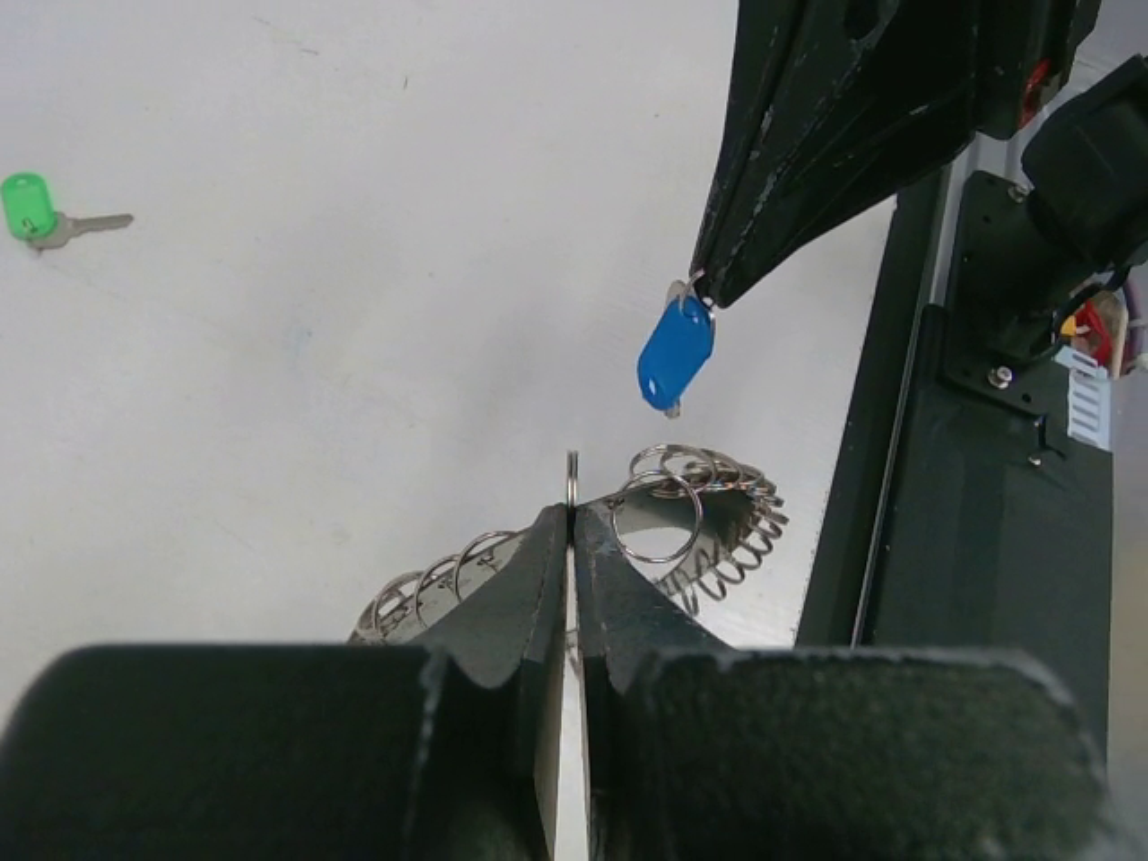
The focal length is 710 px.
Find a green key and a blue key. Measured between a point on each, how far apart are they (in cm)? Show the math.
Green key: at (29, 214), depth ≈ 38.0 cm
Blue key: at (678, 345), depth ≈ 20.8 cm
Difference across the image ≈ 34.3 cm
Depth difference = 38.0 - 20.8 = 17.2 cm
Distance = √(difference across the image² + depth difference²) = √(34.3² + 17.2²) = 38.4 cm
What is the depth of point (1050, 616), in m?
0.38
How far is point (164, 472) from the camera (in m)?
0.34
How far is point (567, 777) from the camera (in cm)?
31.3
